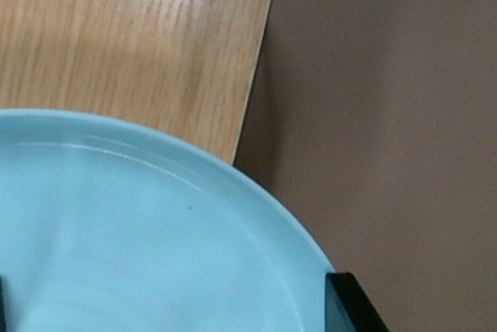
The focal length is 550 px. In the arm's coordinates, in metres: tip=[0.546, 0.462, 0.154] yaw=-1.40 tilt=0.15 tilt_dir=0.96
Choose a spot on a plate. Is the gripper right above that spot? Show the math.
Plate: pixel (163, 286)
Spot straight below the gripper: (164, 283)
Offset right in the image ≈ 0.002 m
Offset up in the image ≈ 0.004 m
Image right, in the arm's axes = (cos(yaw), sin(yaw)) = (cos(-1.40), sin(-1.40)) = (0.170, -0.985)
Image up, in the arm's axes = (-sin(yaw), cos(yaw)) = (0.985, 0.170)
Move = offset right × image right + offset up × image up = 0.002 × (0.170, -0.985) + 0.004 × (0.985, 0.170) = (0.004, -0.001) m
Target = tip + move = (0.546, 0.462) + (0.004, -0.001) = (0.550, 0.461) m
Length of the move = √(0.004² + (-0.001)²) = 0.004 m
Lined up (within 0.02 m)? 0.004 < 0.02, so yes
